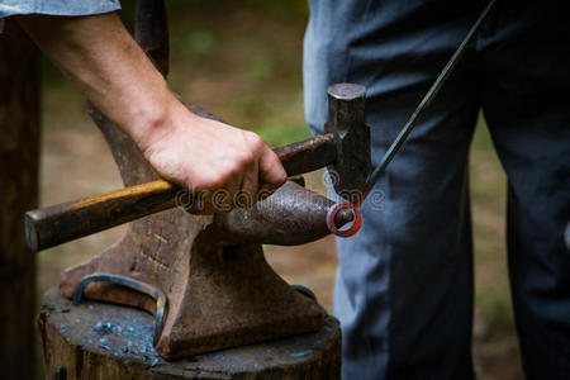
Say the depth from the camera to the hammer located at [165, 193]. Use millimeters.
Around 1005 millimeters.
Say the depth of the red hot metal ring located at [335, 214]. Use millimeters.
Around 1060 millimeters.
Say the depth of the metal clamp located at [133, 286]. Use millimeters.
Around 1215 millimeters.
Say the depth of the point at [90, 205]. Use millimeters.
Around 969 millimeters.
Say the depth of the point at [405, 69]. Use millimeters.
Around 1296 millimeters.
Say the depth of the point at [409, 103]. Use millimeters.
Around 1315 millimeters.
